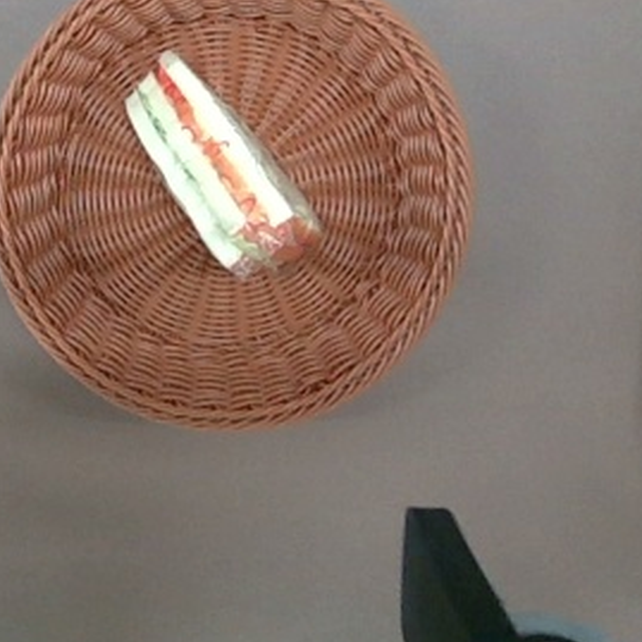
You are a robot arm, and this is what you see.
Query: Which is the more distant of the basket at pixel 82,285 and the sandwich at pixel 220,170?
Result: the basket
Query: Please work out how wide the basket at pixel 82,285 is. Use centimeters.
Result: 29.2 centimetres
